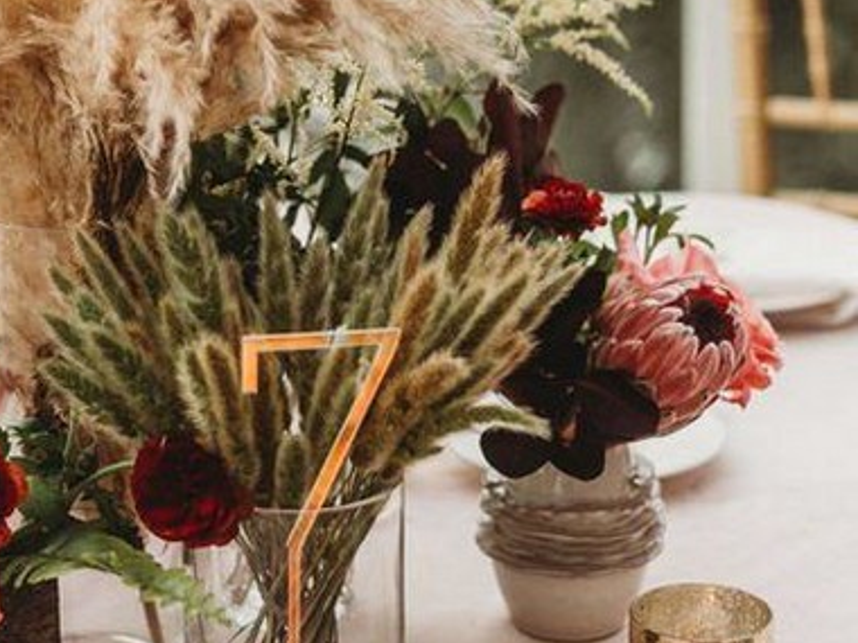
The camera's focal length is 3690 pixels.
> Give me the range from the camera to the spot at 511,517. Tell me briefly.
Around 5.4 feet.
> Guess how far the centerpiece floral arrangement at 179,21 is from the lens. Tell me briefly.
About 5.0 feet.
> Not the pixel distance, the real one: how far is the small gray bud vase at 572,544 from the centerpiece floral arrangement at 179,21? Tell me briefly.
roughly 1.0 feet
> Compute the depth of the small gray bud vase at 572,544 in camera coordinates. Tell me briefly.
The depth is 5.4 feet.
> Depth estimate for the glass cylinder vase at 91,601, please. Tell me briefly.
Looks like 5.4 feet.
> Guess how far the spot at 138,355 is from the lens. Tell me briefly.
The depth is 4.9 feet.
> What is the true 3D distance from the glass cylinder vase at 91,601 to the spot at 511,517? Tell me briefly.
Approximately 0.6 feet.
